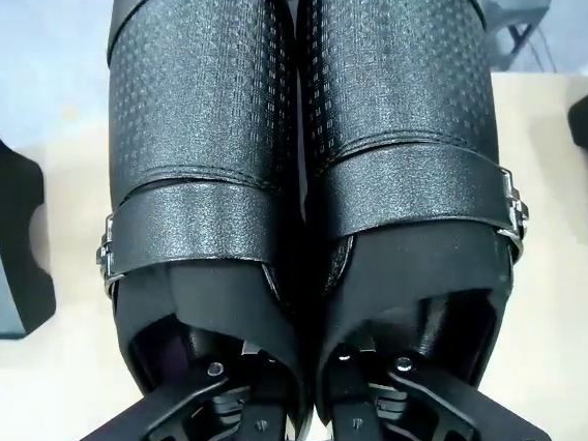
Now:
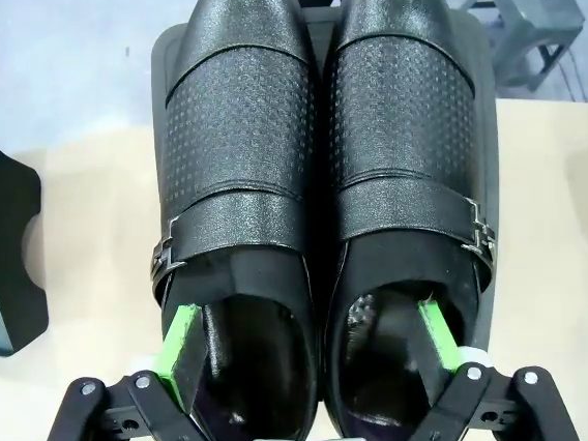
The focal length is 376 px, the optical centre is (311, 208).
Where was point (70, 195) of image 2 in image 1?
[72, 183]
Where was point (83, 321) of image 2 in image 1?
[89, 301]
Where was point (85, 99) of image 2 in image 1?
[67, 102]
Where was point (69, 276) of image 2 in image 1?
[75, 260]
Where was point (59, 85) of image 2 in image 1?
[41, 90]
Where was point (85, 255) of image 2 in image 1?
[89, 238]
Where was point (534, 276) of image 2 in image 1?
hidden
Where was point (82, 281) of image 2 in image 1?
[87, 263]
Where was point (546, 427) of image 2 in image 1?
on the gripper
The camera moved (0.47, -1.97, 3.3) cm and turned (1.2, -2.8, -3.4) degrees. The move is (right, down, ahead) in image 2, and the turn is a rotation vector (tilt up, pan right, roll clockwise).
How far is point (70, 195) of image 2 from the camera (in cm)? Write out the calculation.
Match in image 1: (72, 183)
Lens distortion: too large to triangulate
Depth by eye ≈ 31.8 cm
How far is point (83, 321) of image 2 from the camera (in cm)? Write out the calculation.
Match in image 1: (89, 301)
Lens distortion: too large to triangulate
Depth by eye ≈ 30.3 cm
